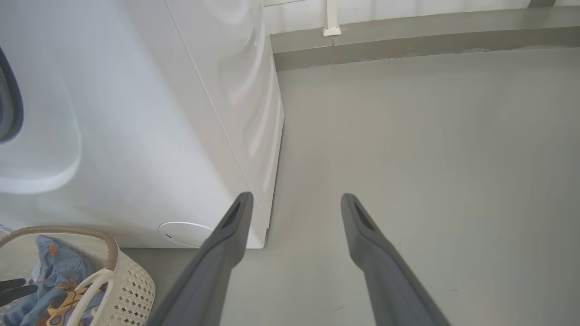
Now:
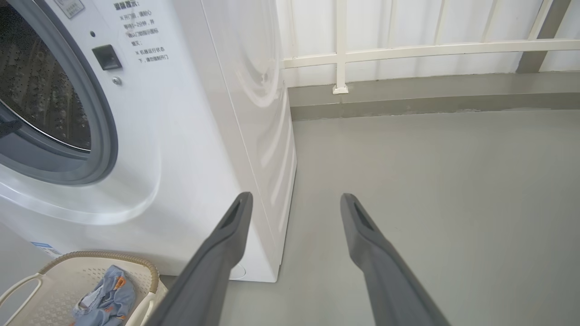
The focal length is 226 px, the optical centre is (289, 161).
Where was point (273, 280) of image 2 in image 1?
[260, 245]
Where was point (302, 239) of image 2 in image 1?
[292, 199]
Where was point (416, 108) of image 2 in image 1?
[418, 50]
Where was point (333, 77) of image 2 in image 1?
[323, 18]
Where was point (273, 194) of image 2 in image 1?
[251, 146]
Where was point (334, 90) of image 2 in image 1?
[325, 32]
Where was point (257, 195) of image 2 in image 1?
[224, 143]
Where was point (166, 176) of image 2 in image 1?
[79, 115]
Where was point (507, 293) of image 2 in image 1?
[528, 246]
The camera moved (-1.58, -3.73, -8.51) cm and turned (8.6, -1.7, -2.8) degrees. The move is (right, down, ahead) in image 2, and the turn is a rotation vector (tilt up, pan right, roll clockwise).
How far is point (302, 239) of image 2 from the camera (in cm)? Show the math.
Same point in image 1: (292, 199)
Lens distortion: small
Without the rotation = (292, 199) rotated by (-8.6, 1.7, 2.8) degrees = (296, 235)
Parallax in x = 296 - 302 = -6 px, too small to triangulate
Depth by eye: about 53.4 cm
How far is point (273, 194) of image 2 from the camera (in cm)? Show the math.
Same point in image 1: (251, 146)
Lens distortion: small
Without the rotation = (251, 146) rotated by (-8.6, 1.7, 2.8) degrees = (258, 178)
Parallax in y = 178 - 194 = -16 px
Pixels from centre = 178 - 161 = 17 px
Depth = (focal length * move down - pixels from centre * move ahead) / parallax = (226 * (-3.73) - 17 * (-8.51)) / (-16) = (-842.98 - (-144.67)) / (-16) = -698.31 / (-16) = 43.6 cm
